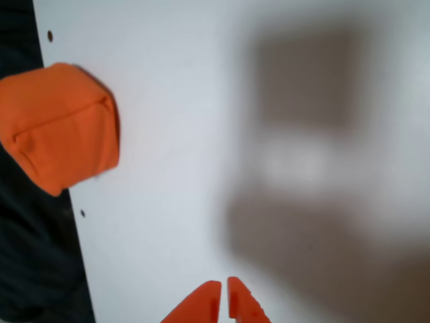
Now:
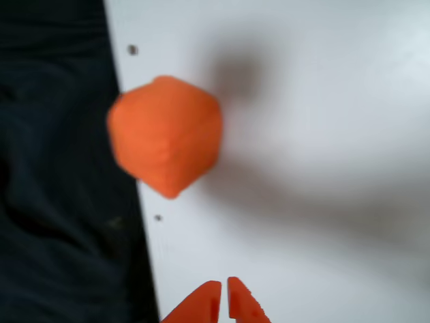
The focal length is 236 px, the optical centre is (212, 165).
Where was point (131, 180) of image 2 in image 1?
hidden
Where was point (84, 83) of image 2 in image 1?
hidden
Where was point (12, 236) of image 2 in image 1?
out of view
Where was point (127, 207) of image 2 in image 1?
hidden
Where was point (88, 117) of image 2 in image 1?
hidden
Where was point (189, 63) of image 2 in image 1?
[90, 52]
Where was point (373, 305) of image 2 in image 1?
out of view
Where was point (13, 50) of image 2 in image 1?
out of view
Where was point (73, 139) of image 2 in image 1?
hidden
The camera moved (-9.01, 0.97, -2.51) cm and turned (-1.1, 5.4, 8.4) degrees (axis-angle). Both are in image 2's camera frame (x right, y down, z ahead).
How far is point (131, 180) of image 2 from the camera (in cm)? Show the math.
In image 1: hidden, so can't triangulate
Depth by eye ≈ 31.7 cm
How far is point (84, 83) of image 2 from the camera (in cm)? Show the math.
In image 1: hidden, so can't triangulate
Depth by eye ≈ 26.3 cm
